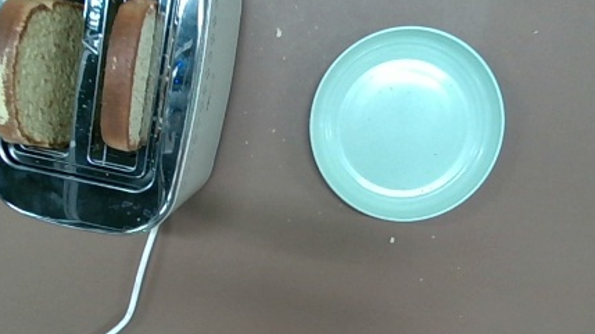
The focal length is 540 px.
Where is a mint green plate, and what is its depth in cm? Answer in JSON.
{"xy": [405, 121], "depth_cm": 56.6}
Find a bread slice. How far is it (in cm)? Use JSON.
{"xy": [39, 29], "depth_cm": 36.3}
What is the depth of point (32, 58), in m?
0.363
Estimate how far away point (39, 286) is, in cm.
62.3
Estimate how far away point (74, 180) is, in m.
0.407
